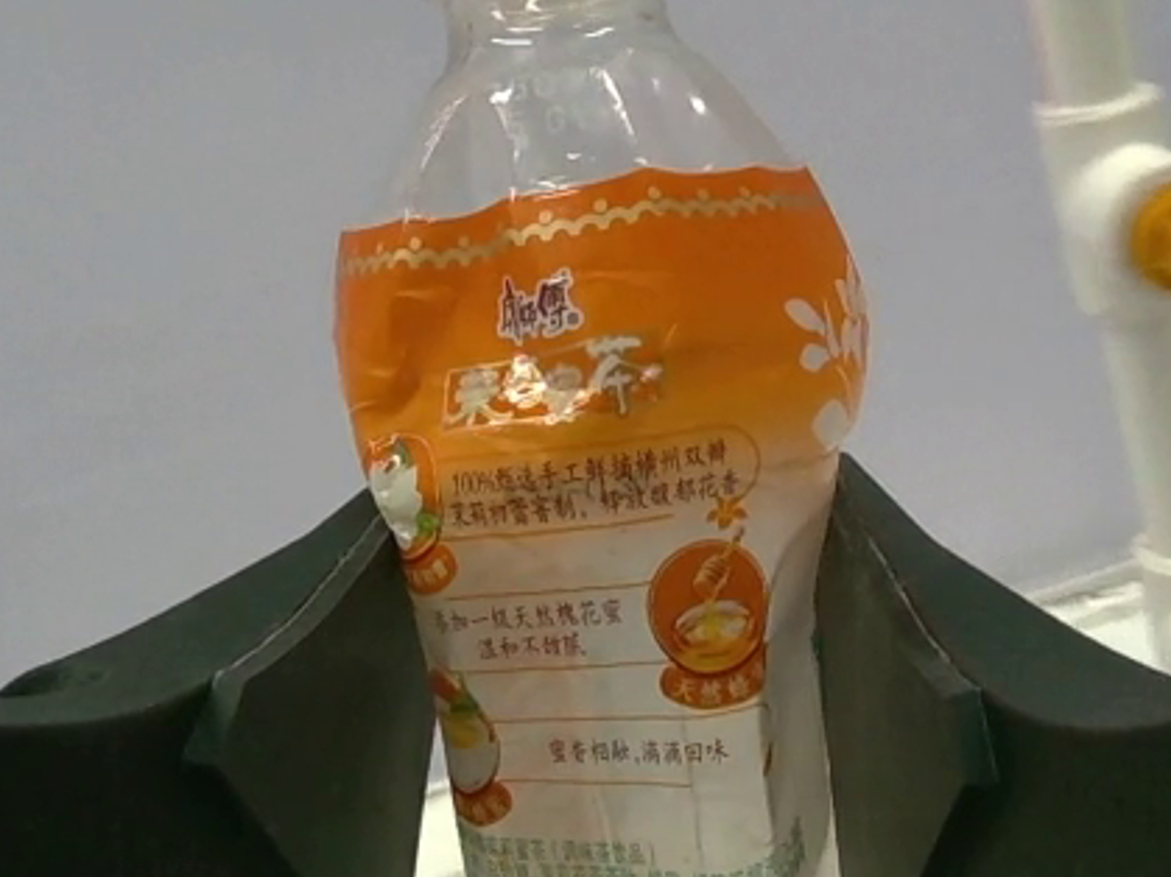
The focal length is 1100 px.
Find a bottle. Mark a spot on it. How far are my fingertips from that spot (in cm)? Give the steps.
Where the fingertips would meet: at (633, 476), depth ≈ 14.9 cm
Bottle: at (602, 303), depth ≈ 10.3 cm
Forward = object depth - fingertip depth = 10.3 - 14.9 = -4.6 cm
Right of the fingertips ≈ -0.1 cm
Down from the fingertips ≈ -2.2 cm
Distance = sqrt(forward^2 + right^2 + down^2) = sqrt((-4.6)^2 + (-0.1)^2 + (-2.2)^2) = 5.1 cm
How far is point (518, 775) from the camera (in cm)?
10.9
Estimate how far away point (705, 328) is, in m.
0.103
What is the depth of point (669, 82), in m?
0.117
